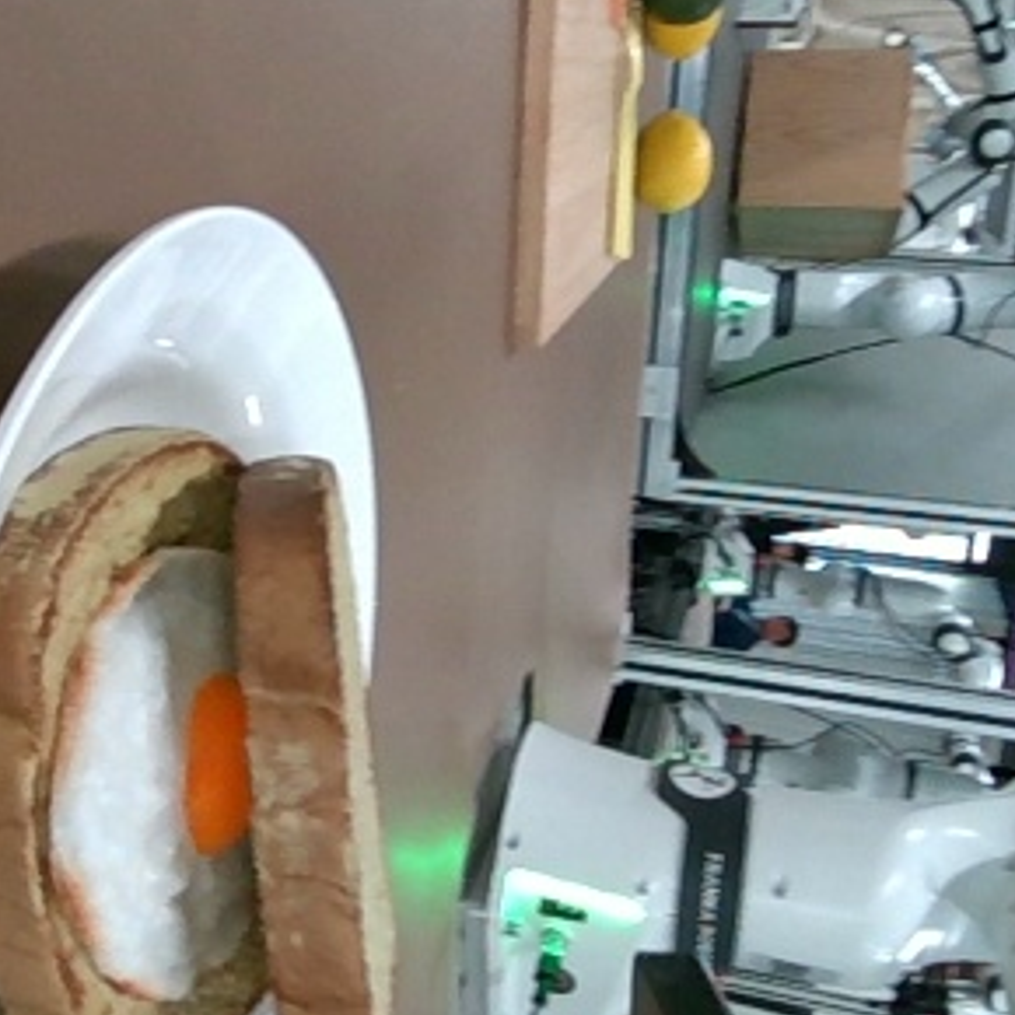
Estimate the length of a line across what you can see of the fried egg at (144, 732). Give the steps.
Actual span ≈ 8.4 cm
Endpoints: (135, 564), (159, 997)
Apparent span = √((159 - 135)² + (997 - 564)²) = 434 px
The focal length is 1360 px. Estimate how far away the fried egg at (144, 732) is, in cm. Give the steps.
Distance = focal length · actual span / apparent span = 1360 · 8.4 / 434 = 26.3 cm
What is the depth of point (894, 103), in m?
2.733
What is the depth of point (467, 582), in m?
0.690
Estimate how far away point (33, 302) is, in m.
0.262
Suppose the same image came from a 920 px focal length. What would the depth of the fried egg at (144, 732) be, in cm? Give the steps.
Distance = focal length · actual span / apparent span = 920 · 8.4 / 434 = 17.8 cm
